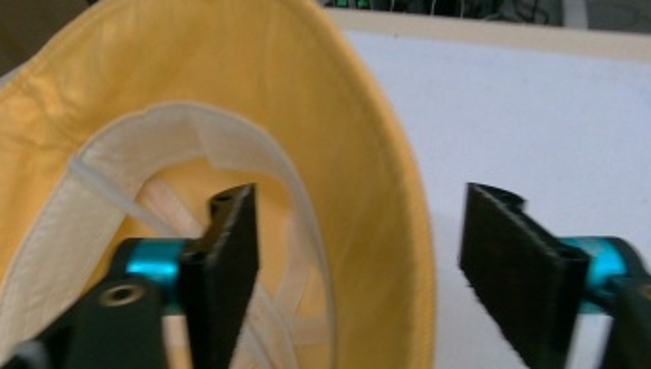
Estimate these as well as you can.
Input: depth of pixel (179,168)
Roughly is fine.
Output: The camera is 19cm from pixel (179,168).
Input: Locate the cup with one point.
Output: I can't find the cup in this picture.
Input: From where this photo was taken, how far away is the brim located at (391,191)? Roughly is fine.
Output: About 7cm from the camera.
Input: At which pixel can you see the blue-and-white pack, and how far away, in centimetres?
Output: I can't see the blue-and-white pack here.
